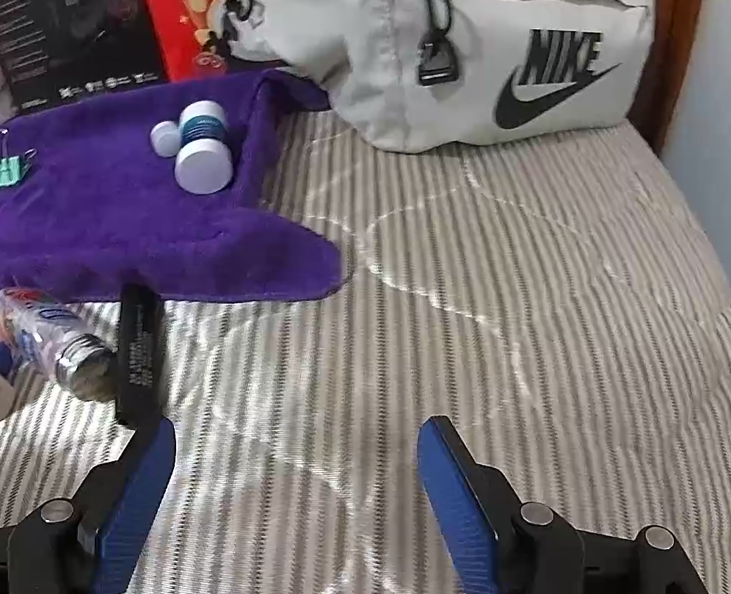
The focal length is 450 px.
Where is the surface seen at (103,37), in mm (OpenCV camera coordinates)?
(-255, -270, 347)

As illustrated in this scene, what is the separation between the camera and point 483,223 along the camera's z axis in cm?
27.6

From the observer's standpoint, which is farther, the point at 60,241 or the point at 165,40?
the point at 165,40

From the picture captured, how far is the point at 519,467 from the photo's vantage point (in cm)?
18.1

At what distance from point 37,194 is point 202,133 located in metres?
0.163

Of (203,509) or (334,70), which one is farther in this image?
(334,70)

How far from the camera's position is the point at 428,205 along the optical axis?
0.285 meters

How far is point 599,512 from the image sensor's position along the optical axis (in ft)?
0.546

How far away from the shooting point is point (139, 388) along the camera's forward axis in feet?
0.606

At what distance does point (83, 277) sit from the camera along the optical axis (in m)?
0.210

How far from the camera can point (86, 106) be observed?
0.325 meters

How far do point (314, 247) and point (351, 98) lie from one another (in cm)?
13.4

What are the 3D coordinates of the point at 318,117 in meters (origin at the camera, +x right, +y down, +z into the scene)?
(-0.035, -0.149, 0.352)

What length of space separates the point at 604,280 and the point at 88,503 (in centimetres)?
27.4

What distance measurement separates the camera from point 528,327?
0.745 ft

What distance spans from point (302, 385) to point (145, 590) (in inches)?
4.62

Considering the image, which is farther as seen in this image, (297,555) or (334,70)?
(334,70)
